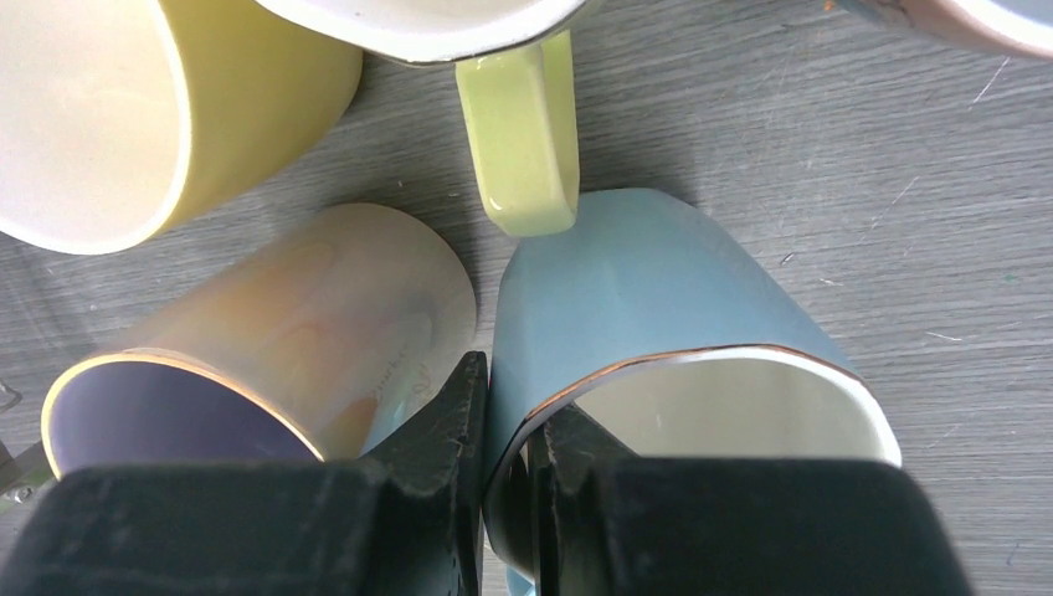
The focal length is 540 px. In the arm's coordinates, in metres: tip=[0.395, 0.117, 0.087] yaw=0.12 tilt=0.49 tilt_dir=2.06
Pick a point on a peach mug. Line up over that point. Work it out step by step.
Peach mug: pixel (311, 312)
Going straight down, the gripper lands at: (546, 274)
Error right in the picture ≈ -0.049 m
Error up in the picture ≈ 0.019 m (measured in the arm's xy plane; from this camera angle, the point appears below the landing spot)
Picture right, in the arm's axes = (cos(yaw), sin(yaw)) = (cos(0.12), sin(0.12)) = (0.993, 0.120)
Picture up, in the arm's axes = (-sin(yaw), cos(yaw)) = (-0.120, 0.993)
Move = error right · picture right + error up · picture up = -0.049 · (0.993, 0.120) + 0.019 · (-0.120, 0.993) = (-0.051, 0.013) m
Goal = tip + move = (0.395, 0.117) + (-0.051, 0.013) = (0.344, 0.130) m
Length of the move = √((-0.051)² + 0.013²) = 0.053 m
Lined up before moving (within 0.02 m)? 0.053 ≥ 0.02, so no
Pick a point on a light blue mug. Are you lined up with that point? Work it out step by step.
Light blue mug: pixel (658, 299)
Going straight down, the gripper lands at: (546, 274)
Error right in the picture ≈ 0.035 m
Error up in the picture ≈ 0.035 m (measured in the arm's xy plane; from this camera angle, the point appears below the landing spot)
Picture right, in the arm's axes = (cos(yaw), sin(yaw)) = (cos(0.12), sin(0.12)) = (0.993, 0.120)
Picture up, in the arm's axes = (-sin(yaw), cos(yaw)) = (-0.120, 0.993)
Move = error right · picture right + error up · picture up = 0.035 · (0.993, 0.120) + 0.035 · (-0.120, 0.993) = (0.031, 0.039) m
Goal = tip + move = (0.395, 0.117) + (0.031, 0.039) = (0.426, 0.156) m
Length of the move = √(0.031² + 0.039²) = 0.050 m
Lined up (within 0.02 m)? 0.050 ≥ 0.02, so no
